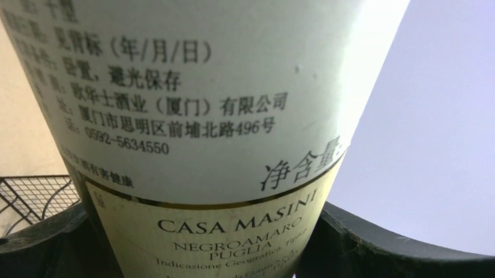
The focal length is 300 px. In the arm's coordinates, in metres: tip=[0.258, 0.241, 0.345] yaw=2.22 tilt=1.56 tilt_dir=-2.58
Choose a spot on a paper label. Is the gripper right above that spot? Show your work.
Paper label: at (205, 259)
Spot straight below the gripper: left of the picture
Offset right in the picture ~ -0.057 m, after correcting for the viewing angle (in raw pixels, the point is right of the landing spot)
Offset up in the picture ~ -0.047 m
Picture right, in the arm's axes = (cos(yaw), sin(yaw)) = (cos(2.22), sin(2.22)) = (-0.605, 0.797)
Picture up, in the arm's axes = (-sin(yaw), cos(yaw)) = (-0.797, -0.605)
Move = offset right * picture right + offset up * picture up = -0.057 * (-0.605, 0.797) + (-0.047) * (-0.797, -0.605) = (0.072, -0.017) m
New position = tip + move = (0.258, 0.241) + (0.072, -0.017) = (0.330, 0.224) m
Distance to move = sqrt(0.072**2 + (-0.017)**2) = 0.074 m
Lined up (within 0.02 m)? 0.074 >= 0.02, so no
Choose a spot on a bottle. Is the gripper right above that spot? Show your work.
Bottle: at (203, 76)
Spot straight below the gripper: left of the picture
Offset right in the picture ~ -0.103 m, after correcting for the viewing angle (in raw pixels, the point is right of the landing spot)
Offset up in the picture ~ -0.035 m
Picture right, in the arm's axes = (cos(yaw), sin(yaw)) = (cos(2.22), sin(2.22)) = (-0.605, 0.797)
Picture up, in the arm's axes = (-sin(yaw), cos(yaw)) = (-0.797, -0.605)
Move = offset right * picture right + offset up * picture up = -0.103 * (-0.605, 0.797) + (-0.035) * (-0.797, -0.605) = (0.090, -0.061) m
New position = tip + move = (0.258, 0.241) + (0.090, -0.061) = (0.348, 0.180) m
Distance to move = sqrt(0.090**2 + (-0.061)**2) = 0.109 m
Lined up (within 0.02 m)? 0.109 >= 0.02, so no
